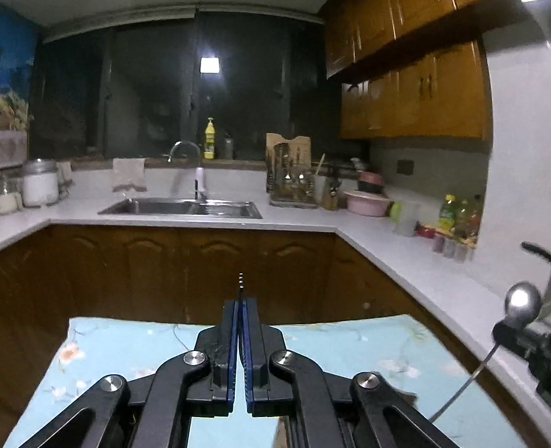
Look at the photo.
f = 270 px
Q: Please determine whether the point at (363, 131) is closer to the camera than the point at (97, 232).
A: no
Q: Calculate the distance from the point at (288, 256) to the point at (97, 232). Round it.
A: roughly 0.9m
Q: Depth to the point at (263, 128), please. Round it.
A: roughly 1.8m
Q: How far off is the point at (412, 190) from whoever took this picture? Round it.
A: roughly 1.4m
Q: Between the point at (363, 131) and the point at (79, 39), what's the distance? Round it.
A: roughly 2.2m
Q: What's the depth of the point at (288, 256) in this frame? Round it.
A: roughly 1.3m
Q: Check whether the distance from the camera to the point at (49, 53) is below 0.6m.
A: no
